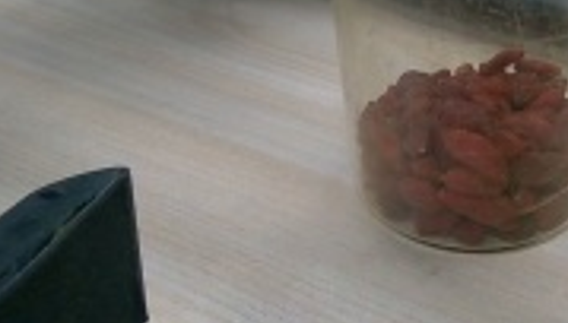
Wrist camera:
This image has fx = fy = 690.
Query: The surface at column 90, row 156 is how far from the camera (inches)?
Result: 8.4 inches from the camera.
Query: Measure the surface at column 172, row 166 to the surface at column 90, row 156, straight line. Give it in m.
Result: They're about 0.027 metres apart.
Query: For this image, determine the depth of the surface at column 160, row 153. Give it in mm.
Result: It's roughly 210 millimetres from the lens.
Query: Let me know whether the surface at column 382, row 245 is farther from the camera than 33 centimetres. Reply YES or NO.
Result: NO
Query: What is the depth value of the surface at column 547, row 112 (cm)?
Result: That's 13.8 centimetres.
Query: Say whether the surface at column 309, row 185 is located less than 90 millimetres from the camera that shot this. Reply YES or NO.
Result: NO
